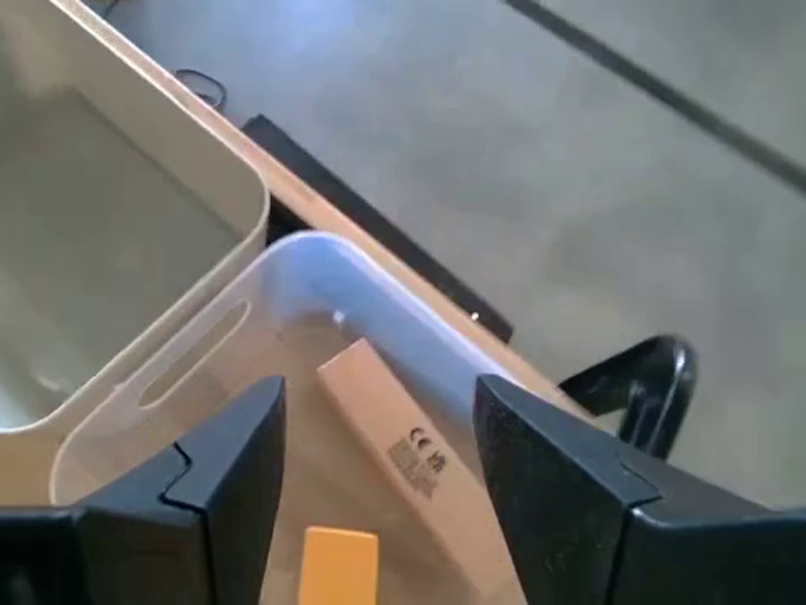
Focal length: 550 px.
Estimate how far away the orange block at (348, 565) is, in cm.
21.4
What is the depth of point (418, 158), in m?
1.35
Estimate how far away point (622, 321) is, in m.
1.22
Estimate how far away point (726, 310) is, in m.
1.25
